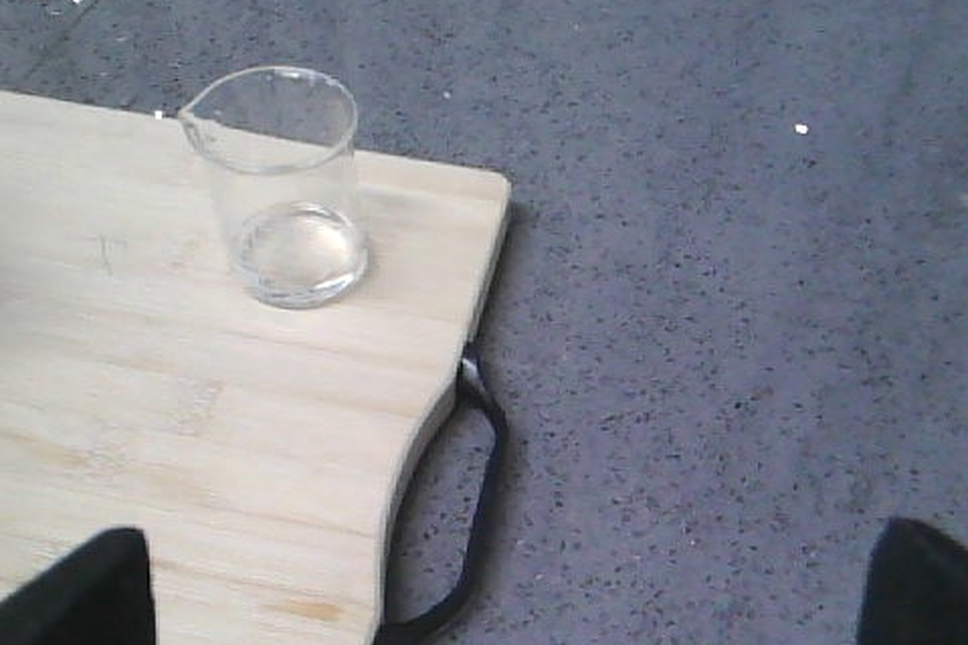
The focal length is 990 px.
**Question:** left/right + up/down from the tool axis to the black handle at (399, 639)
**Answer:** left by 0.031 m and down by 0.090 m

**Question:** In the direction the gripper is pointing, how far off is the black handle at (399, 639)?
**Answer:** 0.107 m

